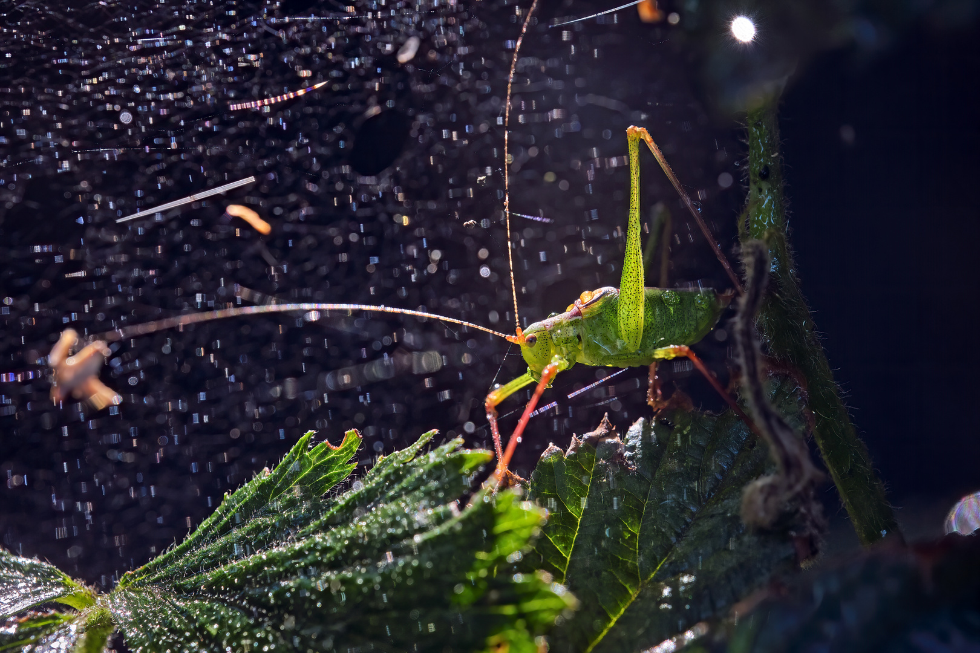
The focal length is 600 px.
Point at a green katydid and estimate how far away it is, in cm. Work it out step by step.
Position in the image: (614, 320)
Opposite edges: (497, 473), (706, 226)
Span in pixels = sqrt((706 - 497)**2 + (473 - 226)**2) = 324 px
True span ~ 2.3 cm
Depth = focal length * true span / span in pixels = 600 * 2.3 / 324 = 4.3 cm
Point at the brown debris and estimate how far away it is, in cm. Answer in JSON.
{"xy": [80, 372], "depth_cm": 4.1}
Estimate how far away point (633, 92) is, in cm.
4.3
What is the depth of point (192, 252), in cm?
4.1
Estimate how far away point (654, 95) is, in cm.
4.2
